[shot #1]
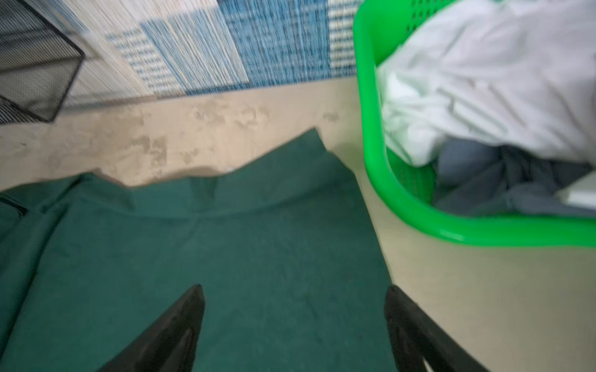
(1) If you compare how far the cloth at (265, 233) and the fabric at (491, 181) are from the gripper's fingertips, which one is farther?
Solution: The fabric
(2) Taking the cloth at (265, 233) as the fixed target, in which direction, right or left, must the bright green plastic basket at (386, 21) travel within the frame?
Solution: Left
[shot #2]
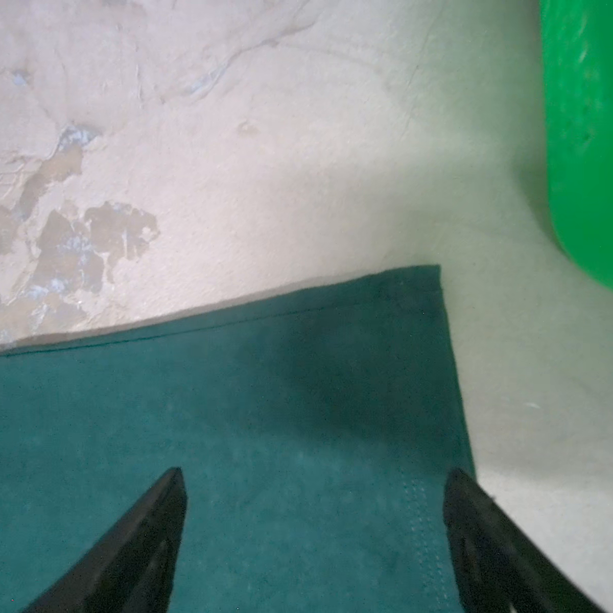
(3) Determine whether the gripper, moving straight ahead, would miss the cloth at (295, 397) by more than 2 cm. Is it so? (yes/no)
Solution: No
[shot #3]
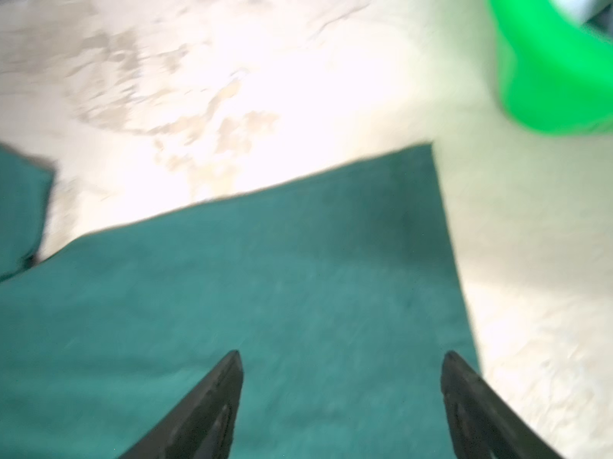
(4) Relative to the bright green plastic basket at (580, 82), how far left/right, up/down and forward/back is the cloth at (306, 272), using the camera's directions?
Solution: Left: 10.1 cm, then down: 7.5 cm, then forward: 10.9 cm
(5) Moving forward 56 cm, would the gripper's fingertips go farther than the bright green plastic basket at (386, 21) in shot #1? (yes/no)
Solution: Yes
